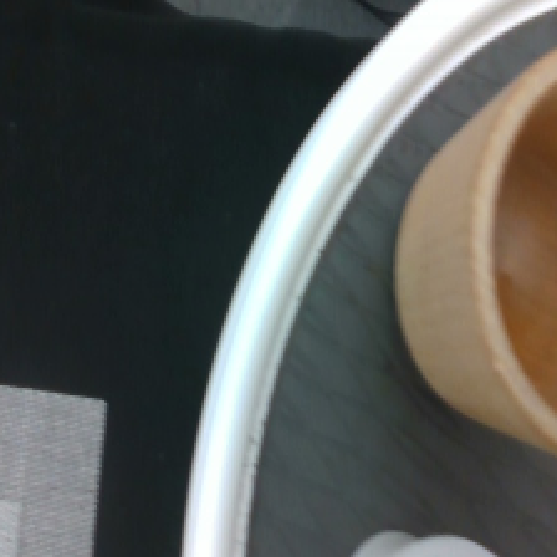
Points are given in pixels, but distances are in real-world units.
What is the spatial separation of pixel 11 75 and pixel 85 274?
9.2cm

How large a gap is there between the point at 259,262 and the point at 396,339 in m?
0.046

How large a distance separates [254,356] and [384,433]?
0.044m

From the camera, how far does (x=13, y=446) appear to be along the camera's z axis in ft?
1.158

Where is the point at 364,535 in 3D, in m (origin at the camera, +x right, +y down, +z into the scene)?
(0.024, 0.053, 0.189)

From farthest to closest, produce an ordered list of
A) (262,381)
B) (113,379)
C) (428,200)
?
(113,379)
(262,381)
(428,200)

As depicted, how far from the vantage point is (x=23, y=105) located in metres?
0.369

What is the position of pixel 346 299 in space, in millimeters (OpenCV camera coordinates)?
(19, 4, 191)

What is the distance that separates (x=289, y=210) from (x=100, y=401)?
0.211 metres

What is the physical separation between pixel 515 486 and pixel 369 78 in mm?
97

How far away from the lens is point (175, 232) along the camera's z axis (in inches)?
14.44

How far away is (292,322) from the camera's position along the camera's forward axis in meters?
0.188

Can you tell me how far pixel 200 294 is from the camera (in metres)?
0.365

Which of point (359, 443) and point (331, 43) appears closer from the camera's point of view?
point (359, 443)

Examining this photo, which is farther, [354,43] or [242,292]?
[354,43]

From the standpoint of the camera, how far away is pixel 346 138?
0.189 meters

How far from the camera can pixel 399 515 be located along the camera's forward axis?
0.190 meters

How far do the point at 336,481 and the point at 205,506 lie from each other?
0.133ft

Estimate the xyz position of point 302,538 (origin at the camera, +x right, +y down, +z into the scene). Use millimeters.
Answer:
(4, 53, 187)

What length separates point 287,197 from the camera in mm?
188

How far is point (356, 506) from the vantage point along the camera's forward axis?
18.9 centimetres

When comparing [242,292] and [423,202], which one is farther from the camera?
[242,292]

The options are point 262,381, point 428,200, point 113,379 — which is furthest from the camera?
point 113,379
